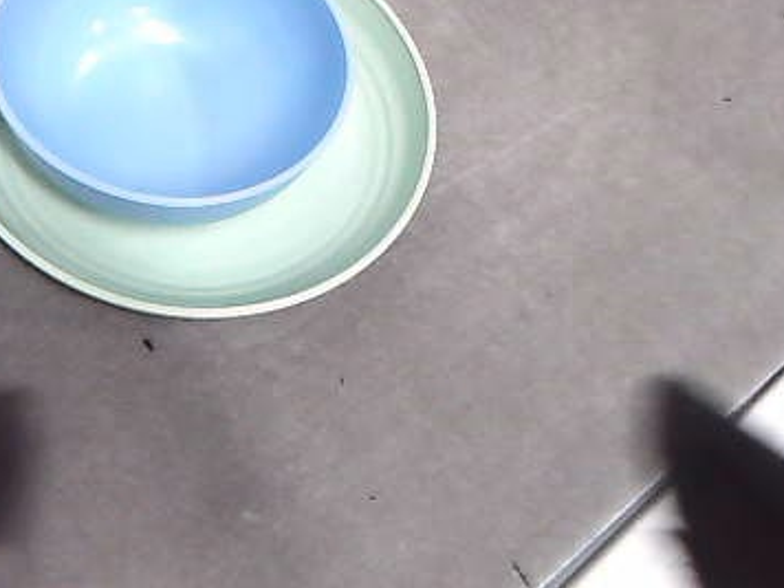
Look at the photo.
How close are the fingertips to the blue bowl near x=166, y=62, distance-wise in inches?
12.9 in

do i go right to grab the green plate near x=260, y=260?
No

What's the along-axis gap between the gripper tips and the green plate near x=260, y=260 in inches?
10.0 in

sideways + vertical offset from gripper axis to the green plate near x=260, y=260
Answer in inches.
1.3 in left / 4.0 in down

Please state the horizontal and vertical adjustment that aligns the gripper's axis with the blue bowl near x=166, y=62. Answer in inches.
3.0 in left / 1.5 in down

